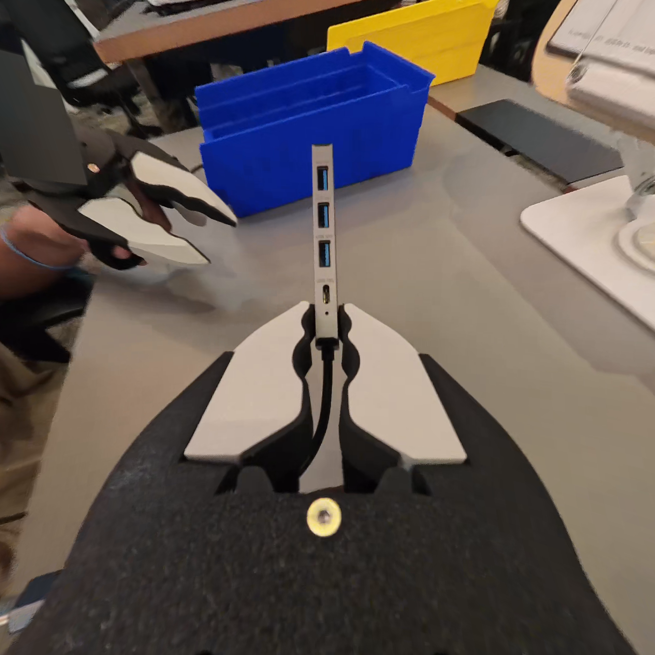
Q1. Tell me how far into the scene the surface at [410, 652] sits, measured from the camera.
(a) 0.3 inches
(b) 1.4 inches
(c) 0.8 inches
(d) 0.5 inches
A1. b

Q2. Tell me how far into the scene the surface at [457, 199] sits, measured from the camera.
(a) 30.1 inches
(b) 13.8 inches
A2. b

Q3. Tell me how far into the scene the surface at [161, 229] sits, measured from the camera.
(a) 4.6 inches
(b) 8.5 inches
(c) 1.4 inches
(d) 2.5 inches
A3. b

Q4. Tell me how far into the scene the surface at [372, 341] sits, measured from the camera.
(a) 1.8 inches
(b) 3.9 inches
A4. b

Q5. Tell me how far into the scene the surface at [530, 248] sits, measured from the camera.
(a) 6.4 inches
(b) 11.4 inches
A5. b

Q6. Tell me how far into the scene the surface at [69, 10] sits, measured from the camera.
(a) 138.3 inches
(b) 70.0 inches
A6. b

